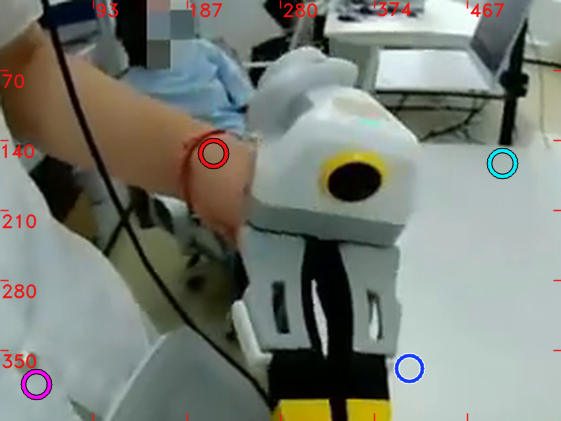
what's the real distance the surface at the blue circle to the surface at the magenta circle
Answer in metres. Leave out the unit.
0.337

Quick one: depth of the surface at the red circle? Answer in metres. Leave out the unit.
0.257

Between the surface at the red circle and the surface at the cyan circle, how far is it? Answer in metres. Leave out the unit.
0.636

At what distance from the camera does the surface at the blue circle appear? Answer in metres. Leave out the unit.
0.382

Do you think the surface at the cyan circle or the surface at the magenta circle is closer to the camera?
surface at the magenta circle

